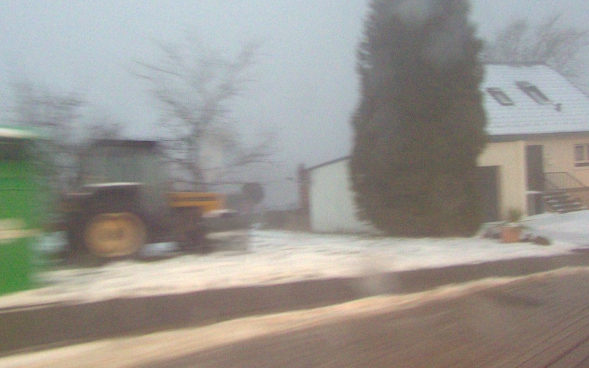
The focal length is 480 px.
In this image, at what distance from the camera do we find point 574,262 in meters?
9.75

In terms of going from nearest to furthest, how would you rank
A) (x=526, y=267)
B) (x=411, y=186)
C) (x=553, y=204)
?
1. (x=526, y=267)
2. (x=411, y=186)
3. (x=553, y=204)

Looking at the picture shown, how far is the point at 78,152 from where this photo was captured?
922cm

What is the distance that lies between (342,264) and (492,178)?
13.2 meters

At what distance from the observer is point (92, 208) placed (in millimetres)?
8067

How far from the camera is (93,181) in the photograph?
836cm

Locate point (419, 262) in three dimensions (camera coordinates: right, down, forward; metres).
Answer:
(2.22, 1.37, 8.95)

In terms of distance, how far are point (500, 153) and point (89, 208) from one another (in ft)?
52.9

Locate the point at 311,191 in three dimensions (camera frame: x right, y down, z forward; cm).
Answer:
(80, 38, 2405)

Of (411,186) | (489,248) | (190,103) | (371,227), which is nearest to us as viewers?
(489,248)

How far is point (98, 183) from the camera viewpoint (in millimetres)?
8161

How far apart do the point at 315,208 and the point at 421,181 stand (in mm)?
9964

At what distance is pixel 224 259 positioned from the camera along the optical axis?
842cm

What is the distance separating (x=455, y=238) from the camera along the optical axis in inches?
522

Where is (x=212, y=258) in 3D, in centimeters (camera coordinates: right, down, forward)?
(-150, 130, 856)

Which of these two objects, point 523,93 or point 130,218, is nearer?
point 130,218

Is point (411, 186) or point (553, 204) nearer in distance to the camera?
point (411, 186)

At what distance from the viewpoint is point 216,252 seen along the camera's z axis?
9.35 m

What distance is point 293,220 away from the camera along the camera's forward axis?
2578cm

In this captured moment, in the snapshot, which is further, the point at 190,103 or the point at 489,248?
the point at 190,103

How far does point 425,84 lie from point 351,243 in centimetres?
563

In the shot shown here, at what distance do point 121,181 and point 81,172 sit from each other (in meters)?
1.38

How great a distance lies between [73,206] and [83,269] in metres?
1.38
